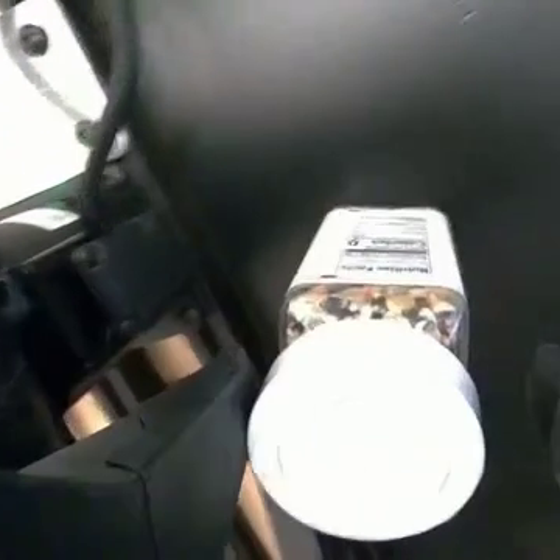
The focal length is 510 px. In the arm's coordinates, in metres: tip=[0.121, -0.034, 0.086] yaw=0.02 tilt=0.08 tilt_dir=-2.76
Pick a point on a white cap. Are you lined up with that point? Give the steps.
White cap: pixel (369, 453)
Spot straight below the gripper: (390, 373)
Error right in the picture ≈ -0.004 m
Error up in the picture ≈ 0.002 m
Picture right, in the arm's axes = (cos(yaw), sin(yaw)) = (cos(0.02), sin(0.02)) = (1.000, 0.020)
Picture up, in the arm's axes = (-sin(yaw), cos(yaw)) = (-0.020, 1.000)
Move = error right · picture right + error up · picture up = -0.004 · (1.000, 0.020) + 0.002 · (-0.020, 1.000) = (-0.004, 0.002) m
Target = tip + move = (0.121, -0.034) + (-0.004, 0.002) = (0.117, -0.032) m
Distance to move = √((-0.004)² + 0.002²) = 0.004 m
Lined up (within 0.02 m)? 0.004 < 0.02, so yes
